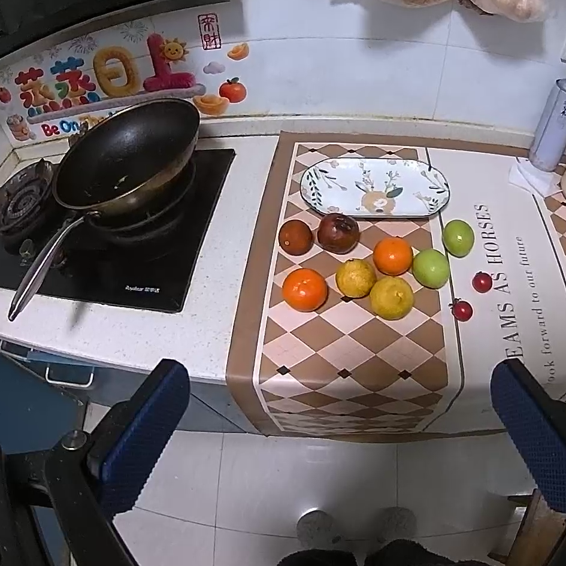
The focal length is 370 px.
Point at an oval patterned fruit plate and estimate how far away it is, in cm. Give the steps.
Pixel: (354, 185)
Endpoints: (300, 186), (448, 186)
Apparent span = 448 - 300 = 148 px
Actual span ≈ 28.1 cm
Distance from the camera = focal length · actual span / apparent span = 370 · 28.1 / 148 = 70.2 cm
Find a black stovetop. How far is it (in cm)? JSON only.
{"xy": [97, 272], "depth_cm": 57.4}
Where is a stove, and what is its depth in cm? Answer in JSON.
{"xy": [138, 261], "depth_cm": 59.0}
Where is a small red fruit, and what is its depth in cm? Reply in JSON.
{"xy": [484, 280], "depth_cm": 55.4}
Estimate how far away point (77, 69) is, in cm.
63.6
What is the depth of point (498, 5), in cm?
45.6
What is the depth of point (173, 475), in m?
1.005
